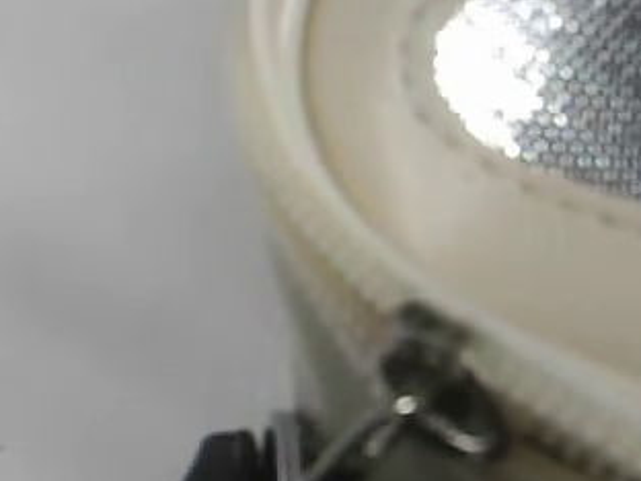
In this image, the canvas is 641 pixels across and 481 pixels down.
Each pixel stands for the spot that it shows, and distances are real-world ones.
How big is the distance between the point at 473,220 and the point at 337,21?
22 mm

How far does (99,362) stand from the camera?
9.38 inches

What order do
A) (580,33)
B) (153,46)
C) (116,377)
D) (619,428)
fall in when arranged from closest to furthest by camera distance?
1. (619,428)
2. (580,33)
3. (116,377)
4. (153,46)

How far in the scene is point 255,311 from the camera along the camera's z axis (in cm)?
23.7

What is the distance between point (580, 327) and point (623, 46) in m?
0.029

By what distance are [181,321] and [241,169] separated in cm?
4.5

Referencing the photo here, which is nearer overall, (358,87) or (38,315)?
(358,87)

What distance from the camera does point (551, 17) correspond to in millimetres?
90

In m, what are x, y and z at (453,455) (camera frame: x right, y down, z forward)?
(0.010, 0.016, 0.075)

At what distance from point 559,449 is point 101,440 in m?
0.175

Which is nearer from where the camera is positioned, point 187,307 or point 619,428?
point 619,428

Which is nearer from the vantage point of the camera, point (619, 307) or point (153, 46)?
point (619, 307)

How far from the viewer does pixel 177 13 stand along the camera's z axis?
0.294 m

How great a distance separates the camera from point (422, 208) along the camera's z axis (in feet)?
0.263

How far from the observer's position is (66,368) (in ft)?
0.785

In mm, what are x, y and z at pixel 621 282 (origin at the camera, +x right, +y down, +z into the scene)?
(22, 3, 76)

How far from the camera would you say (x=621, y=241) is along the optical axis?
3.10 inches

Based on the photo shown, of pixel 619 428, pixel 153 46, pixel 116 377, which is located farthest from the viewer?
pixel 153 46

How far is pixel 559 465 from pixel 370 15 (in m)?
0.041

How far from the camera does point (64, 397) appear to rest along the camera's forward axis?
23.5 cm

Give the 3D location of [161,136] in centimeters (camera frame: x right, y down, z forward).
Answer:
(-4.3, -2.8, 27.1)

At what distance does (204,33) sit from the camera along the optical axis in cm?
28.7
